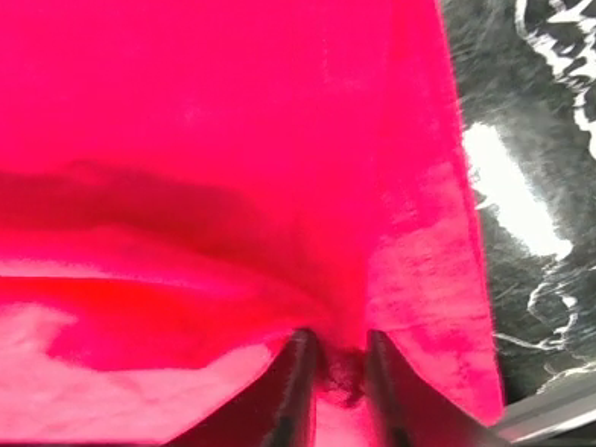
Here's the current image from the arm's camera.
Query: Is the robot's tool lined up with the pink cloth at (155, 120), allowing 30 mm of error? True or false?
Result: false
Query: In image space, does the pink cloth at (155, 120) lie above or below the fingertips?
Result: above
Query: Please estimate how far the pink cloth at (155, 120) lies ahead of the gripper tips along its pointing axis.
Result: 33 mm
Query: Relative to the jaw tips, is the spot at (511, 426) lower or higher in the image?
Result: lower
